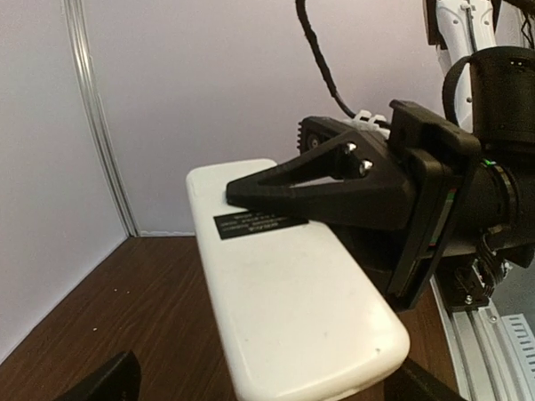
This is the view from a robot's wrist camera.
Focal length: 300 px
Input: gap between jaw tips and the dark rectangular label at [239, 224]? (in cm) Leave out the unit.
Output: 5.8
